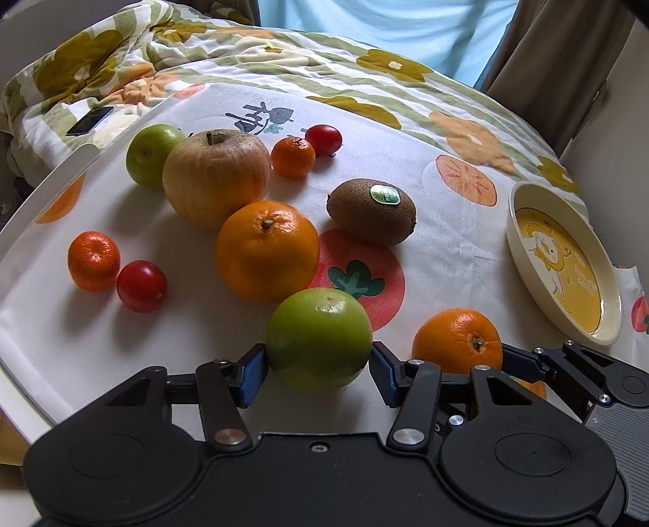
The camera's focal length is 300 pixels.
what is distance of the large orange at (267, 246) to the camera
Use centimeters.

15 cm

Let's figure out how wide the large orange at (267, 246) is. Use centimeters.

6 cm

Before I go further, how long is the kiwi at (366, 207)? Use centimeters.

6 cm

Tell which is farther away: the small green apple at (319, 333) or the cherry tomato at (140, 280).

the cherry tomato

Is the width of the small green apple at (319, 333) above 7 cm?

no

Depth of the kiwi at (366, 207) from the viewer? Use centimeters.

20 cm

